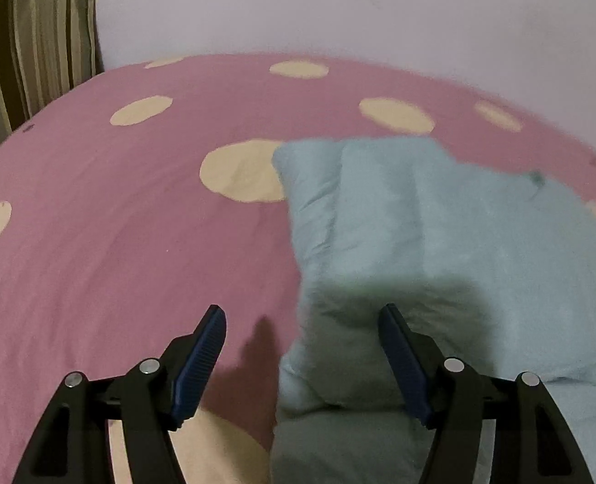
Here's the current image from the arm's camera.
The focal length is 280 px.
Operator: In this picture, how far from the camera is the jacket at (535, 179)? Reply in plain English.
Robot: The jacket at (535, 179) sits about 26.2 cm away.
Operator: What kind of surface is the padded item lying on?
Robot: It is lying on a pink fabric cover with cream-coloured spots, which looks like bedding.
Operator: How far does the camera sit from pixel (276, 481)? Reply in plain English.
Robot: It's 8.8 cm away.
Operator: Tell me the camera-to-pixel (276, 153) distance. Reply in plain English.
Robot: Pixel (276, 153) sits about 21.4 cm away.
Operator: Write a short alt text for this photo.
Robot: Two dark gripper fingers reach toward a light blue padded fabric item on a pink surface with cream spots.
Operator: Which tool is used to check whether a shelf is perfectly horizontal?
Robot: A spirit level
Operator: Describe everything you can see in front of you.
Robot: A light blue, padded piece of fabric, possibly a garment, lies on a pink cover with cream-coloured spots. Two dark gripper fingers reach in from the bottom of the view, and one is over the blue fabric. Behind the cover there is a plain pale wall, with some striped fabric at the upper left.
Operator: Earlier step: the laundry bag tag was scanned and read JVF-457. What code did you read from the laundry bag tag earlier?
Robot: The laundry bag tag read JVF-457.
